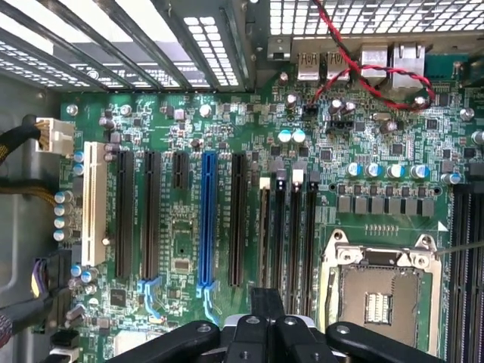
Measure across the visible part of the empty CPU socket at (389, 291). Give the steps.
Actual span ≈ 7.7 cm
Edges: (321, 287), (440, 294)
Apparent span = √((440 - 321)² + (294 - 287)²) = 119 px
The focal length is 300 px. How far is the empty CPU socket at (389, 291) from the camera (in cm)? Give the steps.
Distance from the camera = focal length × actual span / apparent span = 300 × 7.7 / 119 = 19.4 cm
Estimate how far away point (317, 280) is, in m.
0.202
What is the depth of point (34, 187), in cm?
20.1
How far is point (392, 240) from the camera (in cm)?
19.6
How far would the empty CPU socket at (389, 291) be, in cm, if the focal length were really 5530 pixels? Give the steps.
Distance from the camera = focal length × actual span / apparent span = 5530 × 7.7 / 119 = 357.8 cm
